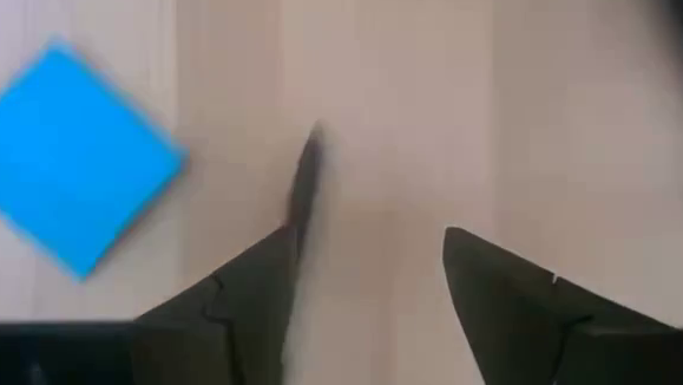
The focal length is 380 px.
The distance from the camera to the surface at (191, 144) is 16.9 cm.
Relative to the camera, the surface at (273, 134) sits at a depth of 16.8 cm.
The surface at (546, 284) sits 7.2 cm from the camera.
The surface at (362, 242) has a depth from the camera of 16.9 cm.
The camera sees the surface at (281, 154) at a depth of 16.8 cm.
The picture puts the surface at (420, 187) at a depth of 16.8 cm.
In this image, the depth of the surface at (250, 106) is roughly 16.8 cm.
